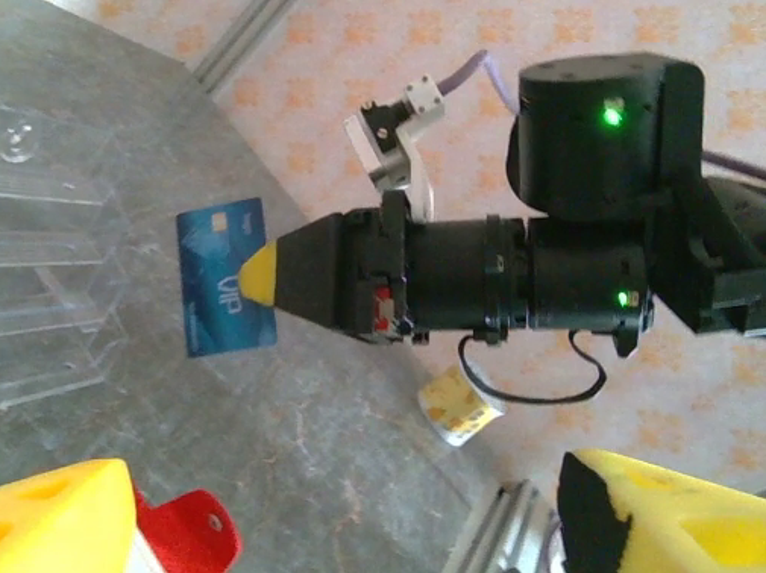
1. If the arm reached for the image centre instead of the card holder at <191, 541>, which way would it be off from the card holder at <191, 541>, right or left?
Right
2. After a pan to centre the card holder at <191, 541> that stops halfway, on which side of centre does the card holder at <191, 541> remain, right or left?
Left
3. Which half of the photo, left or right, would you crop off to get rid of the bright blue credit card at <226, 278>?
Left
